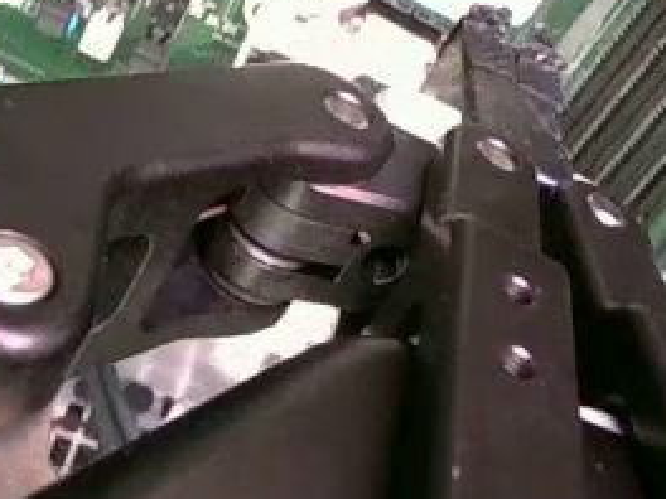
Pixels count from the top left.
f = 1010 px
Find out if the point at <584, 263> is farther than 0.05 metres from the camera
Answer: Yes.
Which is nearest the camera out of the point at <344, 391> and the point at <601, 354>?
Answer: The point at <344, 391>.
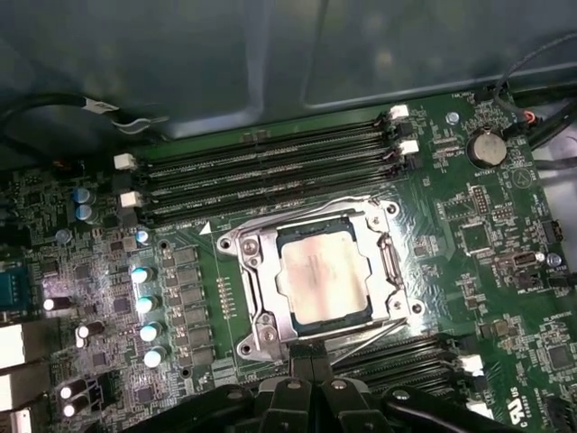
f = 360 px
Find out if the cpu cover near <317, 270> is farther than 0.41 metres from the camera
Answer: No.
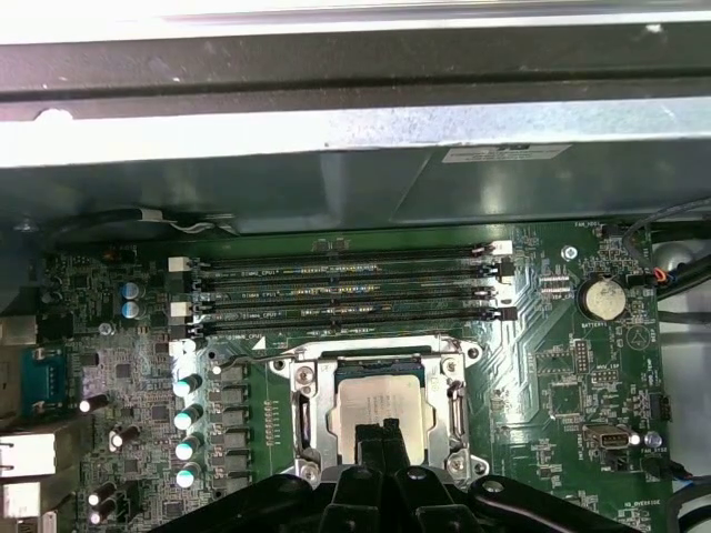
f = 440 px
Find out if the cpu cover near <310, 409> is farther than 0.36 metres from the camera
Answer: No.
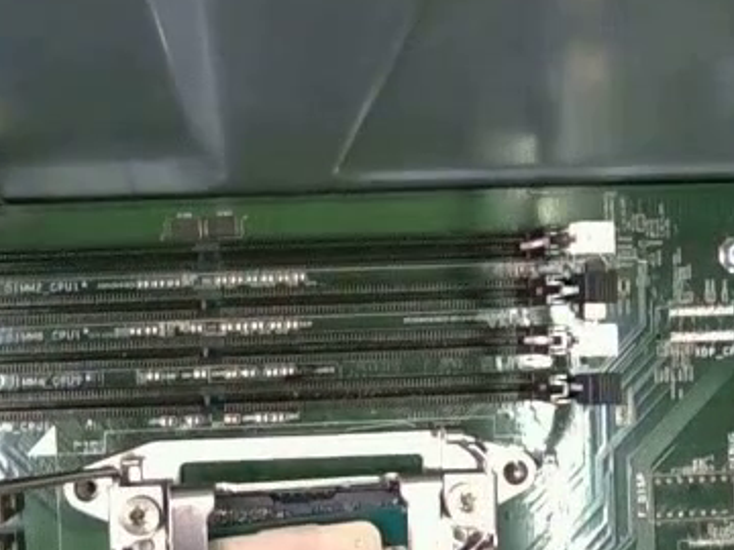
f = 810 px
Find out if the point at <141, 324> is farther than 0.08 metres from the camera
Answer: Yes.
